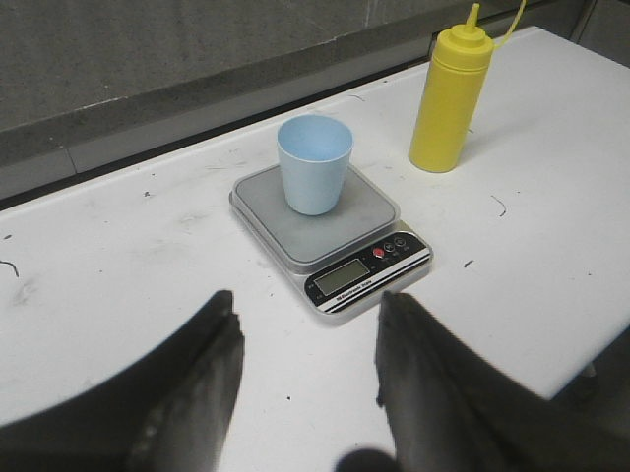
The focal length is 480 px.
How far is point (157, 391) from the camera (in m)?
0.072
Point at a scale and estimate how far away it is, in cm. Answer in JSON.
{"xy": [350, 253], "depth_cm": 48.8}
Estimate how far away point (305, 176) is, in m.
0.453
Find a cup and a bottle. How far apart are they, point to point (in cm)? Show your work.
Cup: at (313, 142), depth ≈ 49.9 cm
Bottle: at (463, 53), depth ≈ 50.8 cm
Difference in the image plane ≈ 18.2 cm
Depth difference = 50.8 - 49.9 = 0.9 cm
Total distance = sqrt(difference in the image plane^2 + depth difference^2) = sqrt(18.2^2 + 0.9^2) = 18.2 cm
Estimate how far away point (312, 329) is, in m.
0.448
